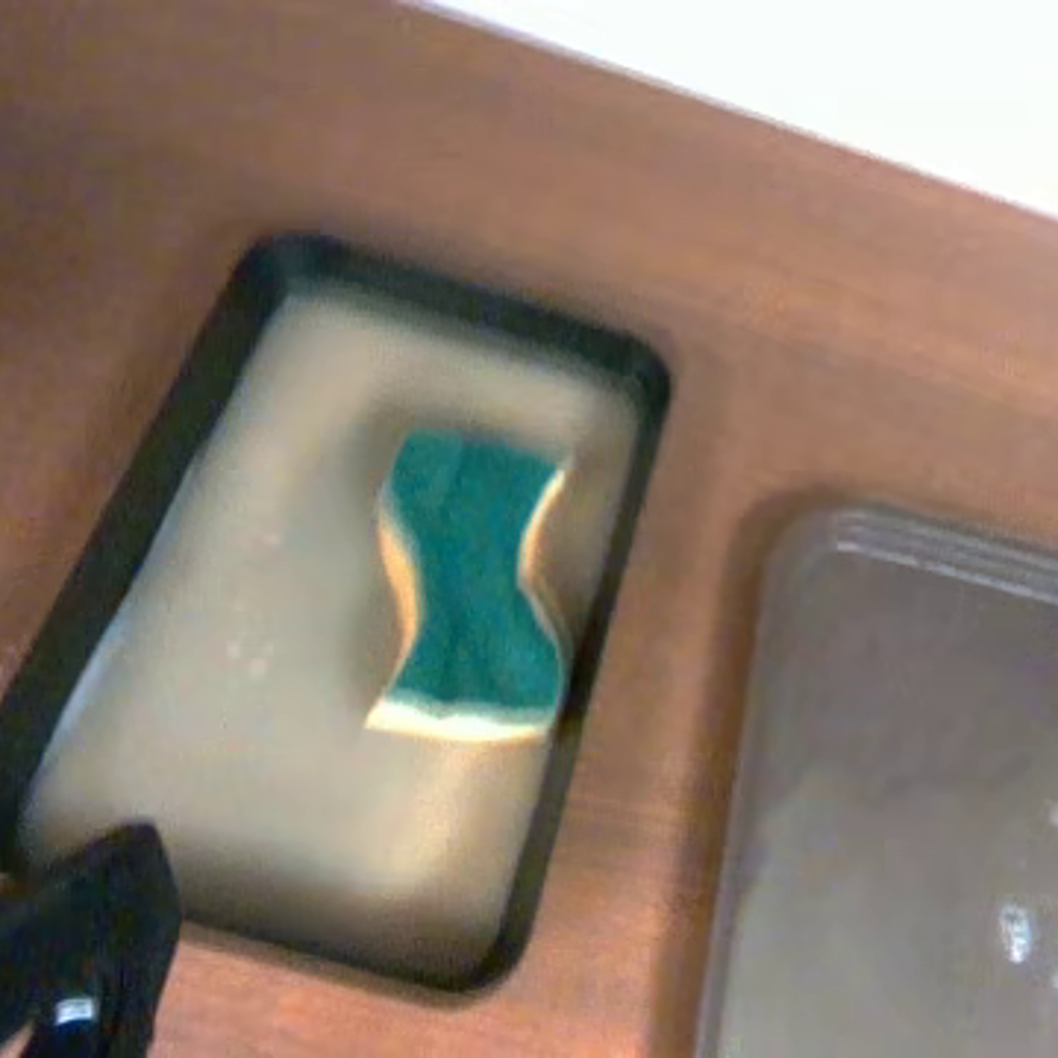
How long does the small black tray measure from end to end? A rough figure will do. 28 centimetres
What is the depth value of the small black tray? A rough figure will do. 43 centimetres
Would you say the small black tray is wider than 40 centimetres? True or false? false
